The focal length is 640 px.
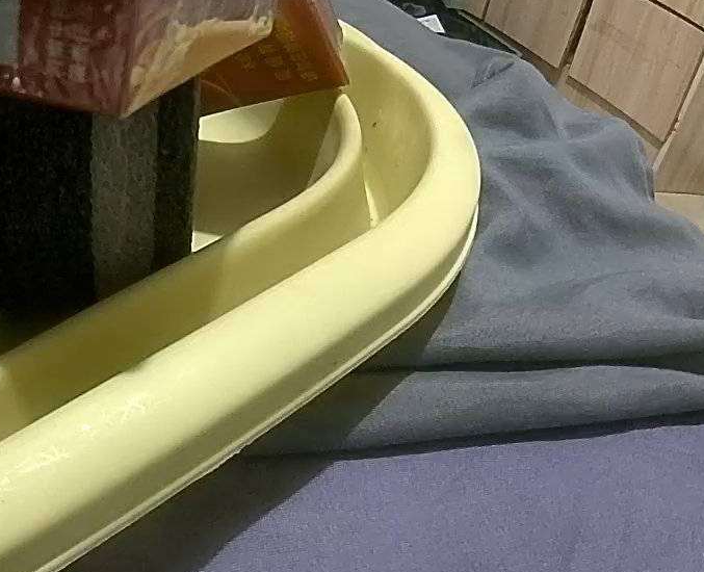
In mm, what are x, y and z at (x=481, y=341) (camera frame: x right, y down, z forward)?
(33, 13, 157)

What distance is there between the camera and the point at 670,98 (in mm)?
1192

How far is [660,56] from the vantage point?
3.890 ft

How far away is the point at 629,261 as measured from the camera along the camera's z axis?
0.733 feet

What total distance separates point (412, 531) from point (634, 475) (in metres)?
0.072

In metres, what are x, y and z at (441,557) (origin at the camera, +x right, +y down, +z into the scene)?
(0.020, 0.054, 0.124)

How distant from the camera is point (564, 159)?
0.245 metres

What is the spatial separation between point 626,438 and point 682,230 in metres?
0.116

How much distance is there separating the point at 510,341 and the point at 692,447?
2.88 inches

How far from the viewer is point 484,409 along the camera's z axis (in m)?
0.150

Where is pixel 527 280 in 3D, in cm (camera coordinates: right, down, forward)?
(5.3, -0.3, 18.9)

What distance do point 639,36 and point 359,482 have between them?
1393 mm

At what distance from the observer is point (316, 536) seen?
0.118m

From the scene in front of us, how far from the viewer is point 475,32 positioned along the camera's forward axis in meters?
1.374

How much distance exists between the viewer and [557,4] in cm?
137.3

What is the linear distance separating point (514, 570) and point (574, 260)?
0.380ft

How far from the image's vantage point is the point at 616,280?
0.205 meters
